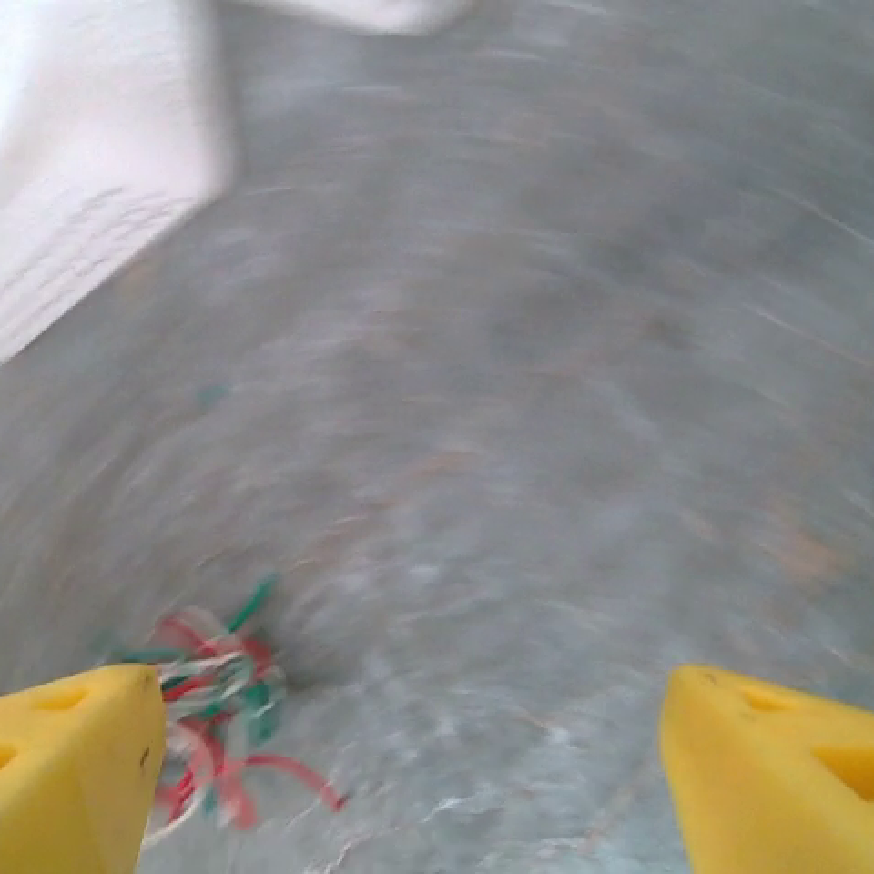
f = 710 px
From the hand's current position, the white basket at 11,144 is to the left.
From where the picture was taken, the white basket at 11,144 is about 19 cm away.
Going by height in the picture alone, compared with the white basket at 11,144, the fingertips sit lower.
